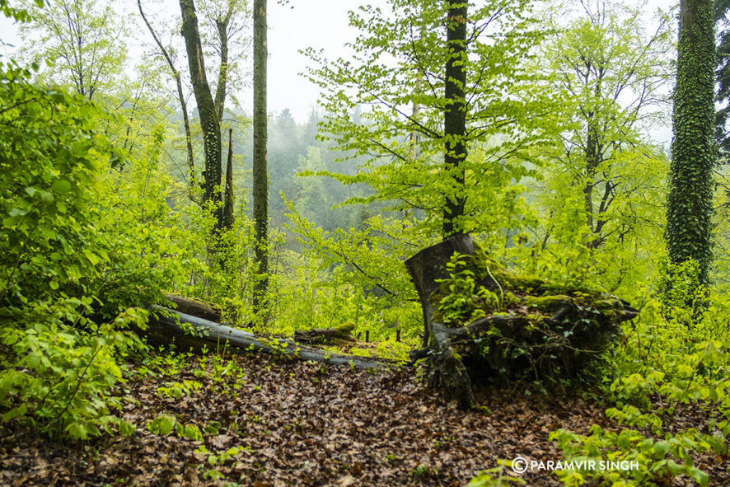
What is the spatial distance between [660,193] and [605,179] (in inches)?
105

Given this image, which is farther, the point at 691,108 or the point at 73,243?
the point at 691,108

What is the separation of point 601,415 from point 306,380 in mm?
3384

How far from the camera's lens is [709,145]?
33.4ft

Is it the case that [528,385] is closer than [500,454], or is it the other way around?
[500,454]

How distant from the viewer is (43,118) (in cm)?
286

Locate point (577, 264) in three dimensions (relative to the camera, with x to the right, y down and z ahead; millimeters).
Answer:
(2773, 286, 5282)

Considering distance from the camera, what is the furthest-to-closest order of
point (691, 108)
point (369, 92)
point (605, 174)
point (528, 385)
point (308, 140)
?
point (308, 140), point (605, 174), point (691, 108), point (369, 92), point (528, 385)

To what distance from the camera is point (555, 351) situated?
464cm

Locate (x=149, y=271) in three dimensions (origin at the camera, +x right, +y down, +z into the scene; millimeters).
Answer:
(-2481, 330, 4715)

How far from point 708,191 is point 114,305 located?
1276 centimetres

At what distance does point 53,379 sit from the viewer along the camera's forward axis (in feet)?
9.13

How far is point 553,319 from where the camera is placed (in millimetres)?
4620

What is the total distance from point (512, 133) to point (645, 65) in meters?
14.4

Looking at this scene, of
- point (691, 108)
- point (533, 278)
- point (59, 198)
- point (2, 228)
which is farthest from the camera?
point (691, 108)

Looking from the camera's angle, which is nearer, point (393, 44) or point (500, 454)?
point (500, 454)

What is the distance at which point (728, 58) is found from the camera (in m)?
16.8

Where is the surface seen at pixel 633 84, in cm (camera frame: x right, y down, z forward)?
(1114, -658, 1712)

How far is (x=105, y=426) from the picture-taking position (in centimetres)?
264

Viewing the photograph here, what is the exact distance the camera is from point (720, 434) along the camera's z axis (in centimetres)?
373

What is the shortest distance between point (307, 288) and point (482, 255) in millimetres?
6526

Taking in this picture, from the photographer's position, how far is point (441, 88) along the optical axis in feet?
24.3

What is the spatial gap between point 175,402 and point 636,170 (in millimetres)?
16538
